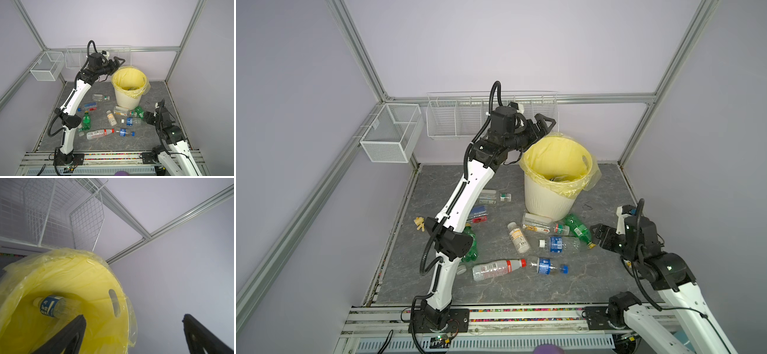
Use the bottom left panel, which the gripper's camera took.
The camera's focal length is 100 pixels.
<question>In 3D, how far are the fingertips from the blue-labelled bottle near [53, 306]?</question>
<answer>28.7 centimeters</answer>
